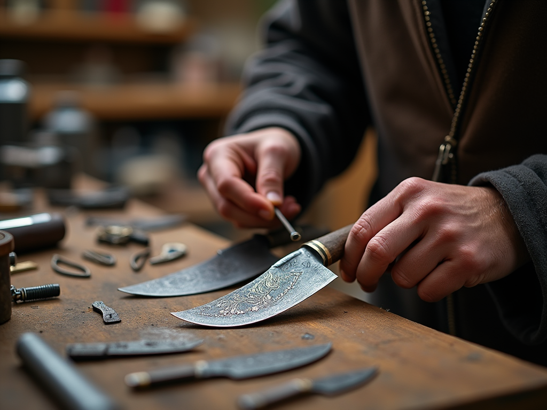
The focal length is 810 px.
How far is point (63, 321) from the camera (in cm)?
67.1
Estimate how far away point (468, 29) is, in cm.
79.9
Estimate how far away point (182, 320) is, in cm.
66.8
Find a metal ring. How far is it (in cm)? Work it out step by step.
Location: (69, 263)
Edges: (51, 260), (91, 275)
Size in pixels = √((91 − 51)² + (275 − 260)²) = 43 px
Actual size ≈ 4.2 cm
Depth = focal length × actual size ÷ size in pixels = 810 × 4.2 ÷ 43 = 79.1 cm
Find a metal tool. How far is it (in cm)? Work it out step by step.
Location: (221, 267)
Edges: (118, 290), (323, 230)
Size in pixels = √((323 − 118)² + (290 − 230)²) = 214 px
Actual size ≈ 20.1 cm
Depth = focal length × actual size ÷ size in pixels = 810 × 20.1 ÷ 214 = 76.1 cm
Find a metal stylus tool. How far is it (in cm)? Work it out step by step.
Location: (288, 226)
Edges: (274, 207), (298, 240)
Size in pixels = √((298 − 274)² + (240 − 207)²) = 41 px
Actual size ≈ 4.0 cm
Depth = focal length × actual size ÷ size in pixels = 810 × 4.0 ÷ 41 = 79.0 cm
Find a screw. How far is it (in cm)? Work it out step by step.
Location: (36, 292)
Edges: (12, 295), (60, 290)
Size in pixels = √((60 − 12)² + (295 − 290)²) = 48 px
Actual size ≈ 4.3 cm
Depth = focal length × actual size ÷ size in pixels = 810 × 4.3 ÷ 48 = 72.6 cm
